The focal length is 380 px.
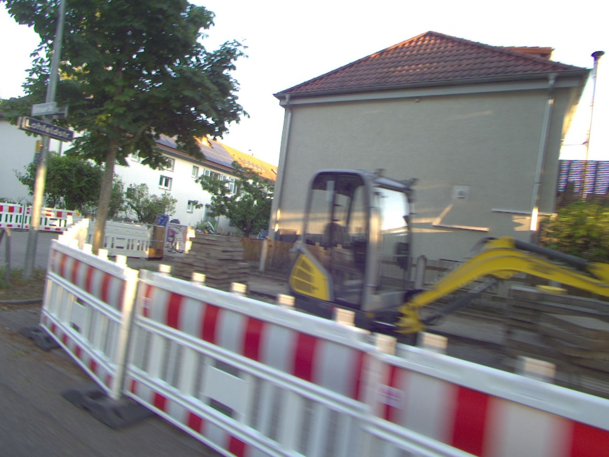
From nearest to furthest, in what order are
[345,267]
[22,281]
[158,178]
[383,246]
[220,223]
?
1. [383,246]
2. [345,267]
3. [22,281]
4. [158,178]
5. [220,223]

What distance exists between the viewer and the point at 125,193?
24429 millimetres

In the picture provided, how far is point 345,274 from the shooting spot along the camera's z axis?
4761 millimetres

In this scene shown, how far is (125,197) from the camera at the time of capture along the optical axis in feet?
80.4

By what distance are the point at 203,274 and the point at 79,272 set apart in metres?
3.27

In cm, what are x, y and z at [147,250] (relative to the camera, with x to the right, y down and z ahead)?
(-526, 73, 1265)

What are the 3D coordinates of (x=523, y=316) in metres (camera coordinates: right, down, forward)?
(2.64, 1.02, 4.47)

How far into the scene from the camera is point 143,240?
492 inches

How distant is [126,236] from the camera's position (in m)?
12.0

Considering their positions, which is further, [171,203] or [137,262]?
[171,203]

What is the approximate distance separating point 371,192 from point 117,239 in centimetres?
1003

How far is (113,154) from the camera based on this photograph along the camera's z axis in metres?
7.63

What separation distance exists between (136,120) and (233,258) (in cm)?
399

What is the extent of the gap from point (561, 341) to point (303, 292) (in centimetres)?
286

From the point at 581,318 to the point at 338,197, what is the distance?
3.02 metres

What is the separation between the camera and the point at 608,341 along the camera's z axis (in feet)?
10.3

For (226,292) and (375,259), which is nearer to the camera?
(375,259)

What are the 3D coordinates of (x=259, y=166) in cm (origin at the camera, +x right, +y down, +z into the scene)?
(-480, -619, 3962)

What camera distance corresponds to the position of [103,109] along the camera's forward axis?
758 centimetres

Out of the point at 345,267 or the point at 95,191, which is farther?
the point at 95,191

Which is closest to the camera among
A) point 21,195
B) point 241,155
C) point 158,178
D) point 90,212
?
point 90,212

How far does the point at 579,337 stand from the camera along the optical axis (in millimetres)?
3241

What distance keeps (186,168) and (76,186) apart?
1165cm
